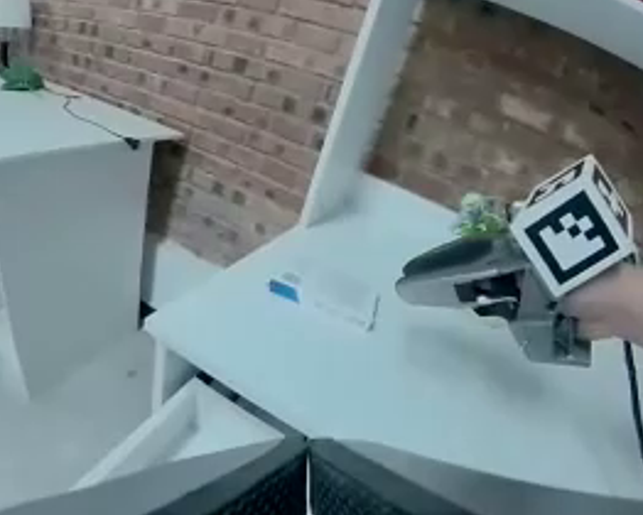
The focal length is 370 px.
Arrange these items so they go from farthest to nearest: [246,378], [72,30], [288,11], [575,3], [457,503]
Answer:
[72,30]
[288,11]
[575,3]
[246,378]
[457,503]

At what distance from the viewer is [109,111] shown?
3.319ft

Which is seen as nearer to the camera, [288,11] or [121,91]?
[288,11]

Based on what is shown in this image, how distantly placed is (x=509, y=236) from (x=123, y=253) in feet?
3.459

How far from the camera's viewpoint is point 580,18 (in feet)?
1.624

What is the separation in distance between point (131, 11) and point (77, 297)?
912 mm

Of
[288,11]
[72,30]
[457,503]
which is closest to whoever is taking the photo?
[457,503]

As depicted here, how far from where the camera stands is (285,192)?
99.4 cm

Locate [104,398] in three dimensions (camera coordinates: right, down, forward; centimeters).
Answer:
(-66.4, 43.7, 99.7)

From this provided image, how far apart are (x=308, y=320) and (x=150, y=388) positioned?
91.9cm

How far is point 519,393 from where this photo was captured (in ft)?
1.421

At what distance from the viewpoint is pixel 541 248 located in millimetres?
244

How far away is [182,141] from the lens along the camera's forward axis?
3.481ft

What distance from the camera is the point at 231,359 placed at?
1.130 feet

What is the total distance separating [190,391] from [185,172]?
32.97 inches

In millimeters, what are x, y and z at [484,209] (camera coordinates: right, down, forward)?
(259, -76, 562)

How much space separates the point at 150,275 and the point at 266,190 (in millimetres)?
595

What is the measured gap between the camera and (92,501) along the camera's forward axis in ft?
0.191

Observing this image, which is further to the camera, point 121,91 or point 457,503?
point 121,91

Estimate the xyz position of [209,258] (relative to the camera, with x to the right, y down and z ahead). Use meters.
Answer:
(-0.363, 0.004, 1.175)

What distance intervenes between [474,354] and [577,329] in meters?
0.214

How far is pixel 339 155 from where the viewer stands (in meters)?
0.651

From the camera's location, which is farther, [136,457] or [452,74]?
[452,74]
